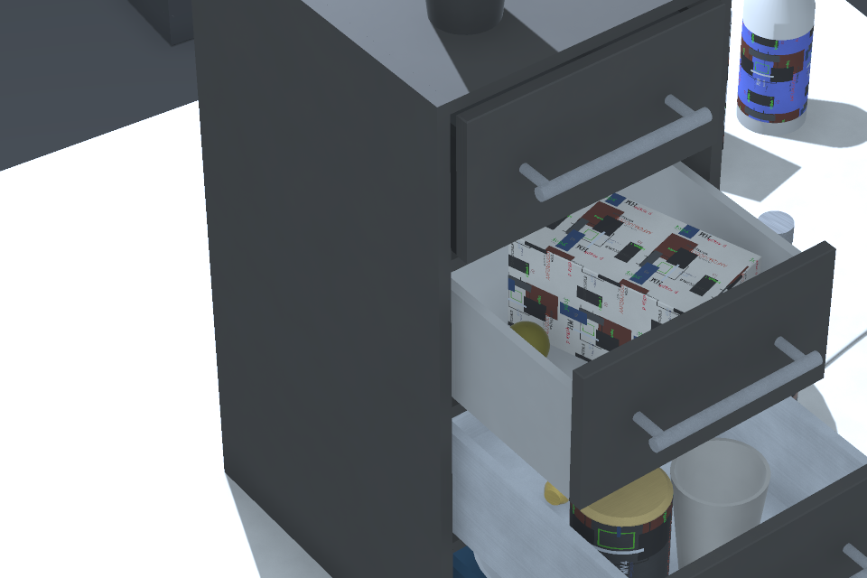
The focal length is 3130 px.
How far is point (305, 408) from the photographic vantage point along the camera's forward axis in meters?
2.457

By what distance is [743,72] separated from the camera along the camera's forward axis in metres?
2.974

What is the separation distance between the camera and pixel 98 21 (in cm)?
466.2

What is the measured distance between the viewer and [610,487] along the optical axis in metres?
2.198

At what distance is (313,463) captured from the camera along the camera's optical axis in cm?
248.7

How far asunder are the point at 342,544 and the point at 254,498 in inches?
5.44

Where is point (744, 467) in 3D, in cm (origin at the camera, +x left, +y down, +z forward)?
(-22.8, 13.1, 229.4)

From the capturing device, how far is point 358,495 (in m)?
2.440

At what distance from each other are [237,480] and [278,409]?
147 millimetres

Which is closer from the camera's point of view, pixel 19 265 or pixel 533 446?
pixel 533 446

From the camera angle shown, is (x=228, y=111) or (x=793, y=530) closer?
(x=793, y=530)

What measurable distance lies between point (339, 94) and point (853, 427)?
0.691 meters

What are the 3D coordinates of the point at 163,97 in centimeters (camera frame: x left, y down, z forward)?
(38.9, -27.7, 451.5)

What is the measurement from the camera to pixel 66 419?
269.6 centimetres

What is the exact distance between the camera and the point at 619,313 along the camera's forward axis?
2.257 meters

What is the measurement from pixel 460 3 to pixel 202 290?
0.753m

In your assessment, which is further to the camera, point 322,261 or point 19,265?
point 19,265
